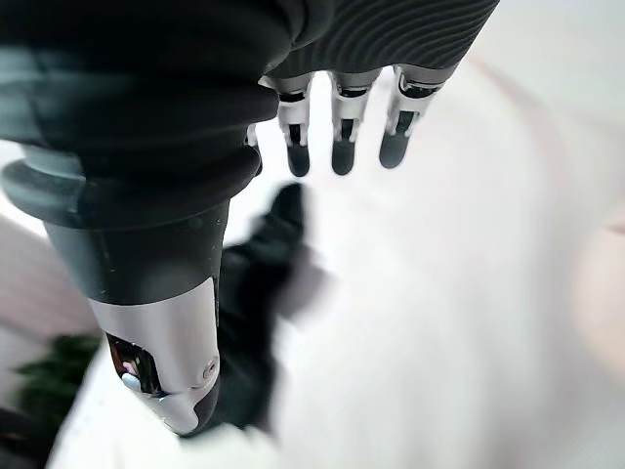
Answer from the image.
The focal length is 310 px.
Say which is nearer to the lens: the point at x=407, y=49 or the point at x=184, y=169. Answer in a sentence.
The point at x=184, y=169 sits closer.

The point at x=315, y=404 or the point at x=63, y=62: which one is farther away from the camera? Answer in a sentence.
That's the point at x=315, y=404.

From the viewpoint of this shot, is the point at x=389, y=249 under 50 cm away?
Yes.

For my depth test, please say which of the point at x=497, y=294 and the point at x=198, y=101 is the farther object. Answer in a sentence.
I think the point at x=497, y=294.

